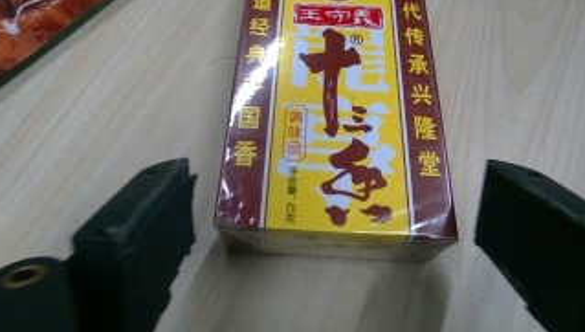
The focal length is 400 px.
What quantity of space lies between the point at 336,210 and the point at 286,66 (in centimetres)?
4.4

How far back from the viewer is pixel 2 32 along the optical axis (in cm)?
14.0

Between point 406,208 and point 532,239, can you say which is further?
point 406,208

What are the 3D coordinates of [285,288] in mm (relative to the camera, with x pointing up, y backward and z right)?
(-34, -112, -2)

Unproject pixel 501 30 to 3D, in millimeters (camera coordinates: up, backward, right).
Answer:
(54, -155, 84)

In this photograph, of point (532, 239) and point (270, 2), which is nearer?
point (532, 239)

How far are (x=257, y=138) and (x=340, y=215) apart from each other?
2.9cm

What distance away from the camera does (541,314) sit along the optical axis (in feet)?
0.240

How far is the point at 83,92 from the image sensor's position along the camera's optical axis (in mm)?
137

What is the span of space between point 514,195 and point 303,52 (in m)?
0.068

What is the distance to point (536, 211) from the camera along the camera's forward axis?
0.073m

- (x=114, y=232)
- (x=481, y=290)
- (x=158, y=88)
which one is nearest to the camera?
(x=114, y=232)

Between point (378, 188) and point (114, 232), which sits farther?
point (378, 188)

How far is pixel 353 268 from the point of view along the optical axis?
11.5 centimetres

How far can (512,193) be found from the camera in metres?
0.078

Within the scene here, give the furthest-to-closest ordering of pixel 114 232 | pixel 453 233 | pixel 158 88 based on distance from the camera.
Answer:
pixel 158 88 > pixel 453 233 > pixel 114 232

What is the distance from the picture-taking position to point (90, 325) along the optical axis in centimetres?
6.7

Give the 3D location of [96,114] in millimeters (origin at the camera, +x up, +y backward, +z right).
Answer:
(17, -134, -66)

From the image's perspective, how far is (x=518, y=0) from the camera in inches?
6.40

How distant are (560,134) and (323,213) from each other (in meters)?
0.097

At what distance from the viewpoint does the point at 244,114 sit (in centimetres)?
10.7

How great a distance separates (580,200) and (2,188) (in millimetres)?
149

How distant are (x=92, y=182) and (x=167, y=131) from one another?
28 millimetres
